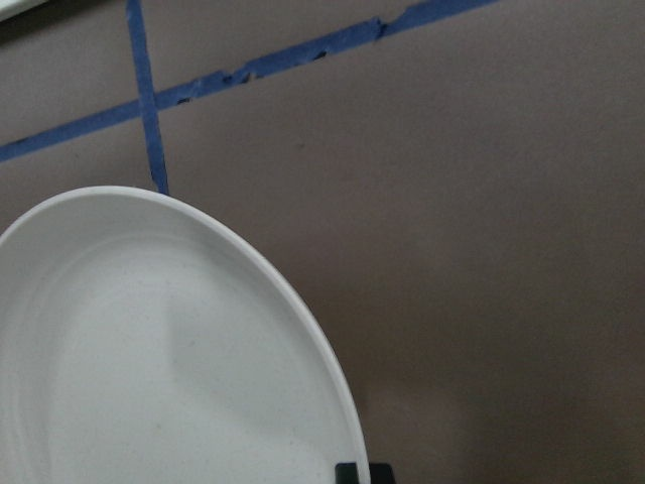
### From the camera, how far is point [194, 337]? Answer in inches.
7.4 inches.

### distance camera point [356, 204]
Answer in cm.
20.7 centimetres.

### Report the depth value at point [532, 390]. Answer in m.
0.183 metres.

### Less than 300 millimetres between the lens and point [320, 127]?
Yes.

